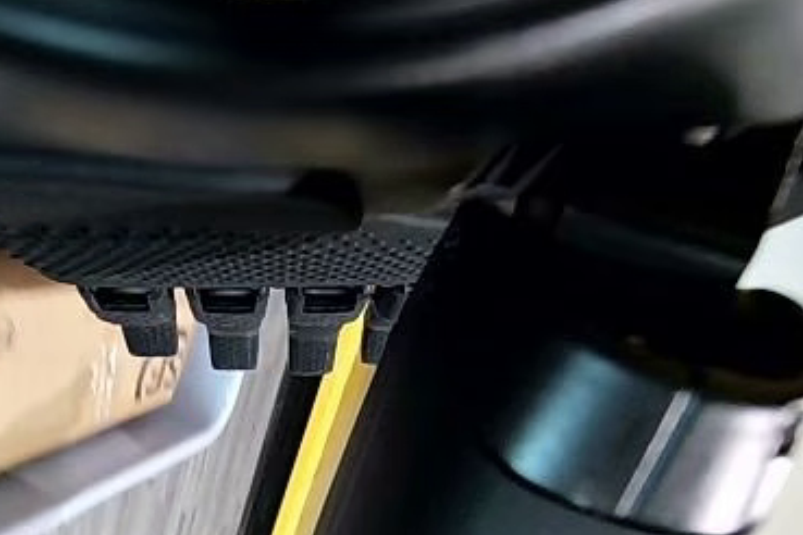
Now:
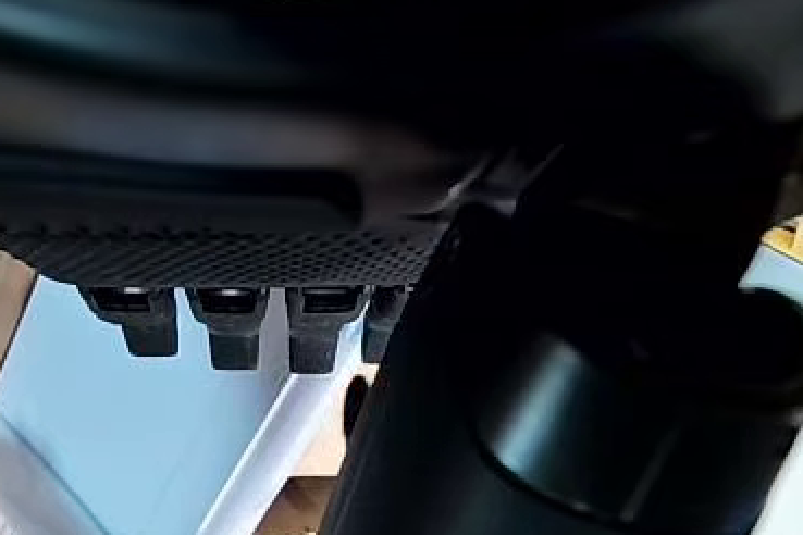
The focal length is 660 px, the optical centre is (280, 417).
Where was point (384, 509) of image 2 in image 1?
on the gripper
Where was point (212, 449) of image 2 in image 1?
out of view
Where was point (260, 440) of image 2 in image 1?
out of view
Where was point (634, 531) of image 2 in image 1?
on the gripper
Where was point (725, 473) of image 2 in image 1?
on the gripper
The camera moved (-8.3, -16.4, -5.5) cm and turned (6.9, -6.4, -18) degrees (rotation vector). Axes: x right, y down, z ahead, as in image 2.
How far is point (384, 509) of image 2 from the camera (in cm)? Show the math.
Match in image 1: it moves with the camera, so can't triangulate
Depth by eye ~ 5.8 cm
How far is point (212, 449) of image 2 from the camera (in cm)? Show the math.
Match in image 1: out of view, so can't triangulate
Depth by eye ~ 39.4 cm
